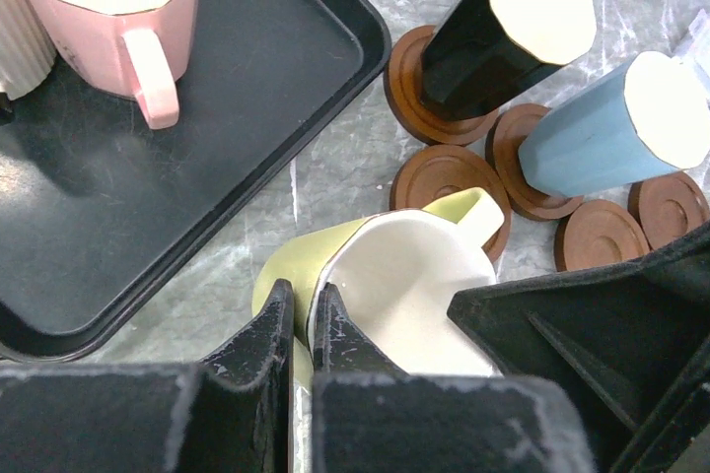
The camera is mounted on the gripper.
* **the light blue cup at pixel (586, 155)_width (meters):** 0.07
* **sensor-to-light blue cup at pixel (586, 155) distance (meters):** 0.31
